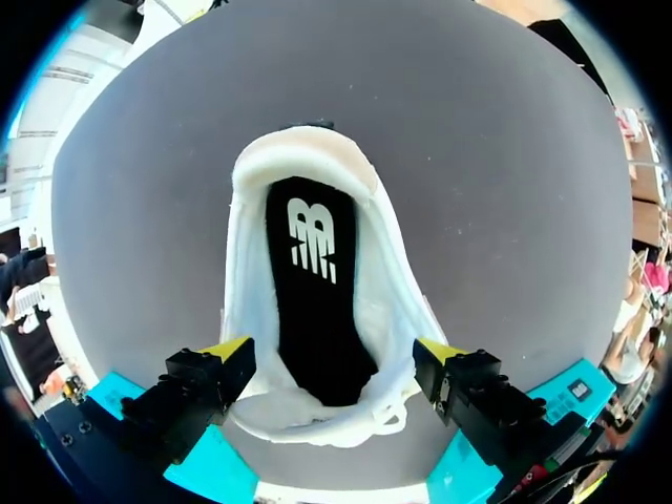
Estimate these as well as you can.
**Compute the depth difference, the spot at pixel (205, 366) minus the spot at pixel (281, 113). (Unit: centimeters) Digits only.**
-10.3

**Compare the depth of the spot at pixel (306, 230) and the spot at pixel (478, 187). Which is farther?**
spot at pixel (478, 187)

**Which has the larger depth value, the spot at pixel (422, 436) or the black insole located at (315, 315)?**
spot at pixel (422, 436)

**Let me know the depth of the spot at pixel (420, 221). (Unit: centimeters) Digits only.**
18.0

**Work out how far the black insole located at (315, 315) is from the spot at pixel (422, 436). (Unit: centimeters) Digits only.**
29.1

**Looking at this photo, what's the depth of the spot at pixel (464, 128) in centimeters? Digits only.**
15.8

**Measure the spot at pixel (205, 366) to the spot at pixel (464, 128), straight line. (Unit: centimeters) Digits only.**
25.3

